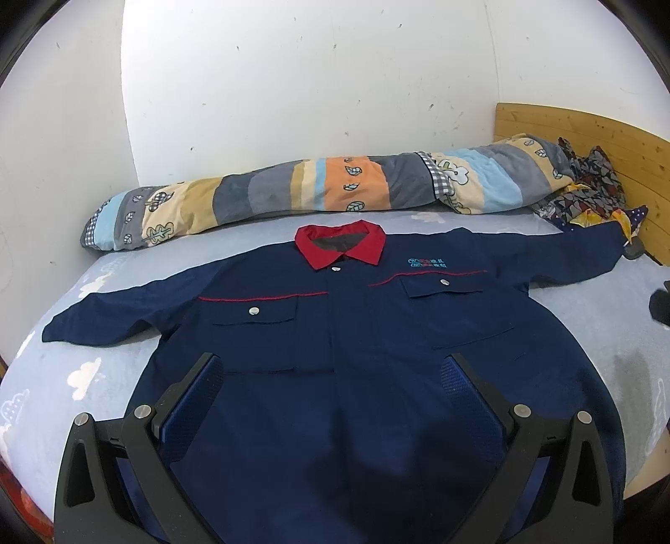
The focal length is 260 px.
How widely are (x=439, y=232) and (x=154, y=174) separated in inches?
53.64

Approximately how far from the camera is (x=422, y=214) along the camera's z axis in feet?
2.15

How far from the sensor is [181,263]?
546 mm

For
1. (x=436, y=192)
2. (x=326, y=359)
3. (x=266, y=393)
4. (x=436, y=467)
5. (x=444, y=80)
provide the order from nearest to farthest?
(x=436, y=467) < (x=266, y=393) < (x=326, y=359) < (x=436, y=192) < (x=444, y=80)

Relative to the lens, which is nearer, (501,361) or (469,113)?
(501,361)

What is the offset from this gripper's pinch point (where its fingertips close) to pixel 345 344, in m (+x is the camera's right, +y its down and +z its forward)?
(0.015, 0.041, 0.165)

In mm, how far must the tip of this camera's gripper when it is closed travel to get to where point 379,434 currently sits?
125

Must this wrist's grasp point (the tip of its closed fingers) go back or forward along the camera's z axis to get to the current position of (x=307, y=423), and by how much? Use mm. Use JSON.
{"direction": "forward", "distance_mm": 82}

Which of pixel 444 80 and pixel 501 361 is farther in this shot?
pixel 444 80

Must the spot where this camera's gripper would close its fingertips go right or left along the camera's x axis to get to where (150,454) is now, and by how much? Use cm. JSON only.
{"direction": "left", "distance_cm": 4.8}

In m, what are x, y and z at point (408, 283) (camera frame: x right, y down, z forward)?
(0.111, 0.006, 0.368)

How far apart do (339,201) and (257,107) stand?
0.74 metres

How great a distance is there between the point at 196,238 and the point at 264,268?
14.17 inches

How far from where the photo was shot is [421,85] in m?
0.94

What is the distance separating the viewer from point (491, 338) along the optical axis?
266 mm

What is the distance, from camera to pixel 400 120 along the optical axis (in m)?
1.04

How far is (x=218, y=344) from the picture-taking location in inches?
12.07

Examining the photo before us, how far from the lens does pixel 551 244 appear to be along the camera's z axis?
1.434ft

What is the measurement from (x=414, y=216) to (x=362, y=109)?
2.379 ft

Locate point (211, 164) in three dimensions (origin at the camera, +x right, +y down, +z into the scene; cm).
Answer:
(-59.5, -56.8, 107.1)

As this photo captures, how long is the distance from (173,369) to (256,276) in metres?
0.22

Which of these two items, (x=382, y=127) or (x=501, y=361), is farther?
(x=382, y=127)

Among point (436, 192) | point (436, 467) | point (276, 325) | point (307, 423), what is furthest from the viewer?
point (436, 192)

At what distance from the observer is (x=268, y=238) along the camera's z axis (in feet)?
1.97

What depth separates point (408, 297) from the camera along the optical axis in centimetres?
34.8

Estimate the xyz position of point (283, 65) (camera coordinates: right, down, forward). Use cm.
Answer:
(-22.3, -96.8, 84.8)

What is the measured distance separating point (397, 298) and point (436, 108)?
1.18 meters
